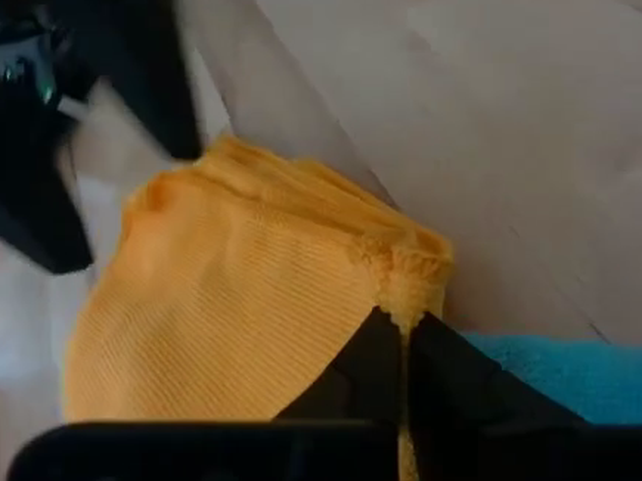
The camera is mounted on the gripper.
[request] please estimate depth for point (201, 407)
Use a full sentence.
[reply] The estimated depth of point (201, 407) from the camera is 0.175m.
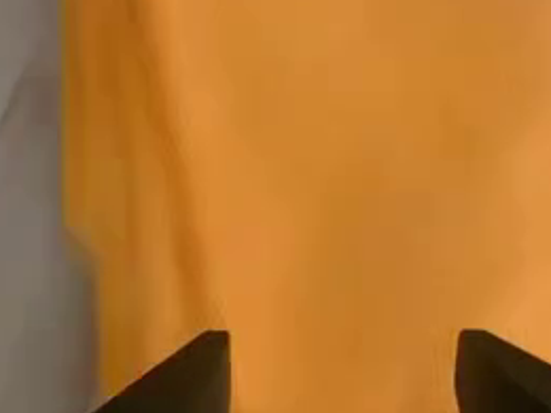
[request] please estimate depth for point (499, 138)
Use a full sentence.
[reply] The estimated depth of point (499, 138) from the camera is 0.205m.
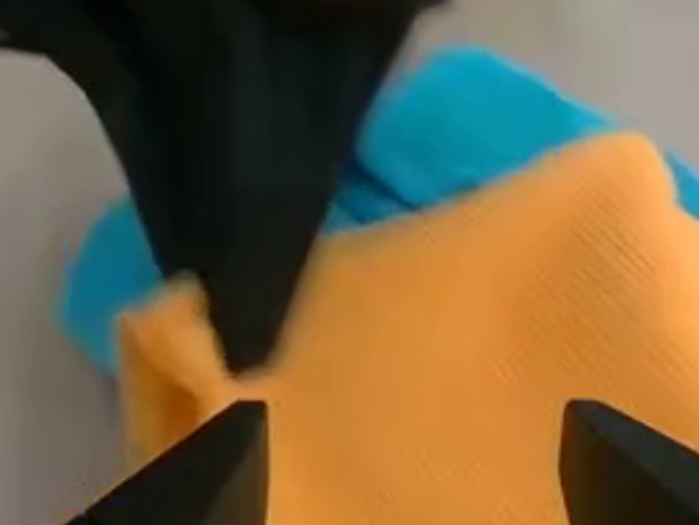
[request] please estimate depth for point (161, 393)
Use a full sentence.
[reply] The estimated depth of point (161, 393) from the camera is 0.169m.
